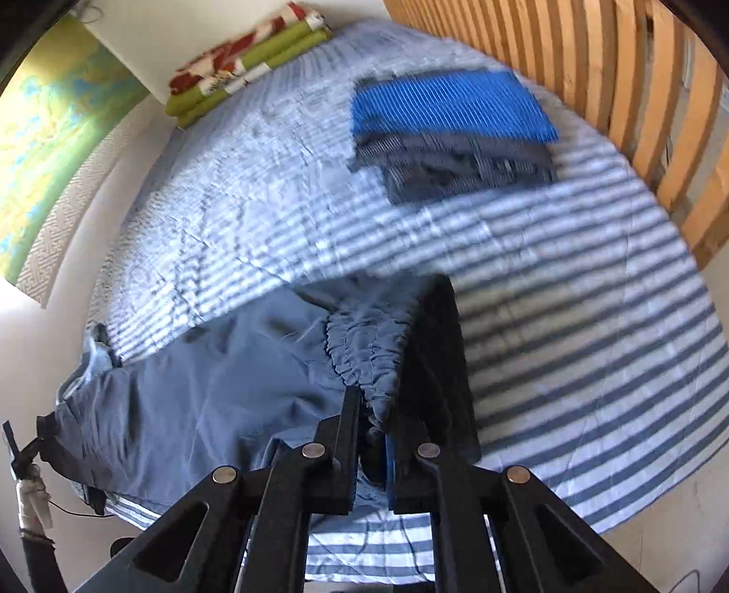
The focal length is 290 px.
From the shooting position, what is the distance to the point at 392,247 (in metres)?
0.27

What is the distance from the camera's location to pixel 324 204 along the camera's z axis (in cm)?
33.6

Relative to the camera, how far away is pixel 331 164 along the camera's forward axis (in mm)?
368

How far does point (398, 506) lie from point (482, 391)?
151 mm

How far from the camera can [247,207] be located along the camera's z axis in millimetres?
407

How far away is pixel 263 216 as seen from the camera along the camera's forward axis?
0.38 m

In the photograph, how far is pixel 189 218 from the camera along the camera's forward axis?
496mm

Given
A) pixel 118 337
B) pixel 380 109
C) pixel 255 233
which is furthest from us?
pixel 118 337

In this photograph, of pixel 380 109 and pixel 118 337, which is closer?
pixel 380 109

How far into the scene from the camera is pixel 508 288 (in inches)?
8.40

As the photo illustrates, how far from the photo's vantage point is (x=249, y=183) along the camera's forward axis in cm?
44.0

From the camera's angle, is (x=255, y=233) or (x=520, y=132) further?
(x=255, y=233)

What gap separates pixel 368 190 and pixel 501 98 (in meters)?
0.19

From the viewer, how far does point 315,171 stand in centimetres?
37.4

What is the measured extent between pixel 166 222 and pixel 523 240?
0.71 meters

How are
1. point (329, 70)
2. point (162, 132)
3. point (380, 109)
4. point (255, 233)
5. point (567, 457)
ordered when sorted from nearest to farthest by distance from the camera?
point (567, 457) < point (380, 109) < point (255, 233) < point (329, 70) < point (162, 132)

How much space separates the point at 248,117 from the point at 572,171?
76.8cm

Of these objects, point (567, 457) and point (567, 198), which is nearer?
point (567, 457)

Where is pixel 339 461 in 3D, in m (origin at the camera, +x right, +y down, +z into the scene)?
(-0.007, 0.046, 0.071)

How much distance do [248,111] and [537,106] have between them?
783mm

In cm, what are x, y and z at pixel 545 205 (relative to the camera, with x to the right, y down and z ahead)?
(17.2, -9.0, 22.8)

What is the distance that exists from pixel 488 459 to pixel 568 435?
0.206 ft

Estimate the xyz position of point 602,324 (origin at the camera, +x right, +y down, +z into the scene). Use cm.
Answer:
(18.6, 1.8, 17.0)
